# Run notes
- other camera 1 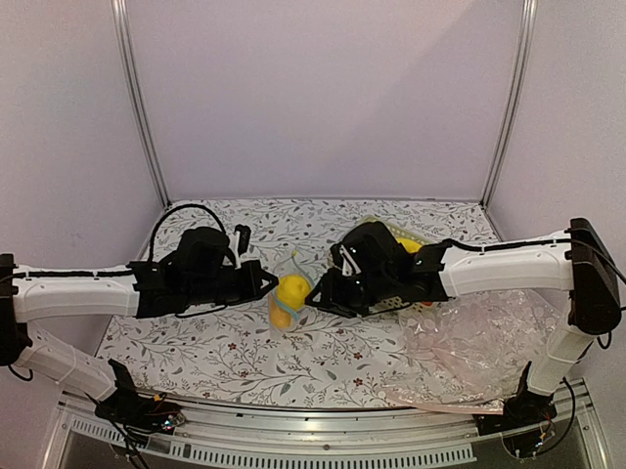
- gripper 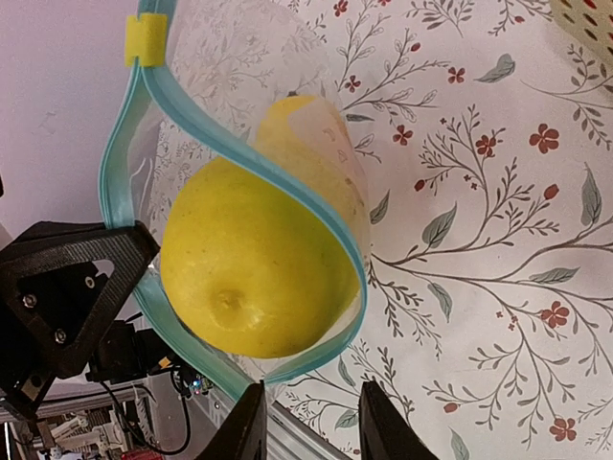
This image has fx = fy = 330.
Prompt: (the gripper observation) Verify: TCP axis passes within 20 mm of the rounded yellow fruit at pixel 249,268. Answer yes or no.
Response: no

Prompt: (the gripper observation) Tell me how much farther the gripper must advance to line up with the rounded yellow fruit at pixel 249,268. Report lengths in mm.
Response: 13 mm

